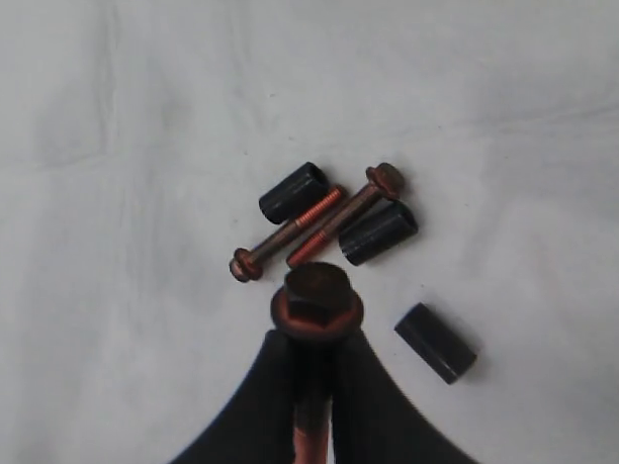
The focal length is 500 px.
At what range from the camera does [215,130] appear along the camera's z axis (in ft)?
0.88

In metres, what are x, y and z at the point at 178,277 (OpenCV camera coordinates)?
(-0.075, 0.026, 0.288)

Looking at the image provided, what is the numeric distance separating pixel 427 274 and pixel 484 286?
0.97 inches

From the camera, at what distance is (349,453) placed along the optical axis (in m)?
0.08

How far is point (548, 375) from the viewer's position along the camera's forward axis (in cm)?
20.6

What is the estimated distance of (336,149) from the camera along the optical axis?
239mm

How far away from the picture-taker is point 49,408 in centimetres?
34.4

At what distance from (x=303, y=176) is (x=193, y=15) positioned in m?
0.12

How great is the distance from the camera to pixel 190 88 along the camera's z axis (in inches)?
10.79

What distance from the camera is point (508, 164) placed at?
0.20 m

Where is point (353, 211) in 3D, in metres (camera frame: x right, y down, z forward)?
(0.020, -0.009, 0.228)

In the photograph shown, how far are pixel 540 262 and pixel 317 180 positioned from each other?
101 millimetres

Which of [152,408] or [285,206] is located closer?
[285,206]

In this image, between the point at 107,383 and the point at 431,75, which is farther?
the point at 107,383

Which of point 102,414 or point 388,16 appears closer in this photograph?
point 388,16

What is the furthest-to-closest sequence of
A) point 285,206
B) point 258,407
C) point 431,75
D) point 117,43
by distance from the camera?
1. point 117,43
2. point 285,206
3. point 431,75
4. point 258,407

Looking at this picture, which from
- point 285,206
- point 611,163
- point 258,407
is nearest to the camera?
point 258,407

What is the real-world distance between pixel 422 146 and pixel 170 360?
188mm

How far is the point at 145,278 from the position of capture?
0.981 ft

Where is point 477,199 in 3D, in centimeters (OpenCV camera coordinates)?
(7.2, -1.4, 21.2)

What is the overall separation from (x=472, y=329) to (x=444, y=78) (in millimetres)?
109

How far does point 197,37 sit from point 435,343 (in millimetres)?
198

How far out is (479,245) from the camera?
213mm
